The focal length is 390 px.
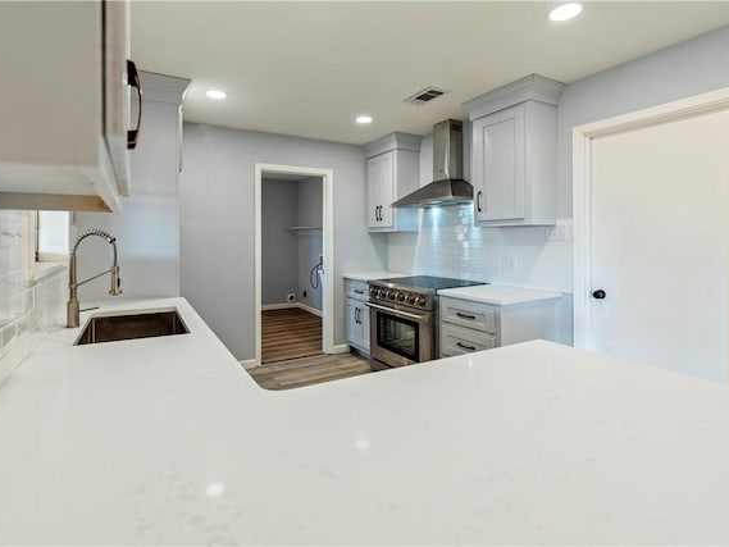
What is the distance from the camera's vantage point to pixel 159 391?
37.6 inches

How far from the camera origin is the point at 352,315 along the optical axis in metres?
4.25

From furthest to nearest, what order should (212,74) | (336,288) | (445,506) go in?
(336,288) > (212,74) > (445,506)

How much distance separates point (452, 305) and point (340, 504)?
2.54 meters

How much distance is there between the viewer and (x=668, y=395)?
3.18 ft

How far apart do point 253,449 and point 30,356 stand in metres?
1.08

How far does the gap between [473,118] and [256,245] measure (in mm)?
2220

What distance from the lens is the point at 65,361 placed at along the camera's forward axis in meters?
1.20

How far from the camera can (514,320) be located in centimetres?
268

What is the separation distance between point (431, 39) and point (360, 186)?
235 centimetres

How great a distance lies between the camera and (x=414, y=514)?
20.7 inches

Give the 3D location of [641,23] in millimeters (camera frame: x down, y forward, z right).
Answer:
(-1263, 2039, 1394)

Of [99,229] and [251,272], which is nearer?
[99,229]

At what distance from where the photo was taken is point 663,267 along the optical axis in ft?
7.78

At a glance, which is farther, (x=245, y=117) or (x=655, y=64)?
(x=245, y=117)

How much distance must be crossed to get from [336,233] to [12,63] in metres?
3.90

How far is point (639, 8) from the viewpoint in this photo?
6.25 ft

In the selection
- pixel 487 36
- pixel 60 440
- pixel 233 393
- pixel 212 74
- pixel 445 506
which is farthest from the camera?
pixel 212 74

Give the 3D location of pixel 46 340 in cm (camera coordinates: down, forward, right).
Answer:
(25, 145, -122)

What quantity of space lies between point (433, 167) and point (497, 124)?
88cm

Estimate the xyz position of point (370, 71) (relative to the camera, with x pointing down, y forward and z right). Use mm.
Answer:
(-1316, 2552, 38)

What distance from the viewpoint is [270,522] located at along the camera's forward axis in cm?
50

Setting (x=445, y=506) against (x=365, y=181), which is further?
(x=365, y=181)
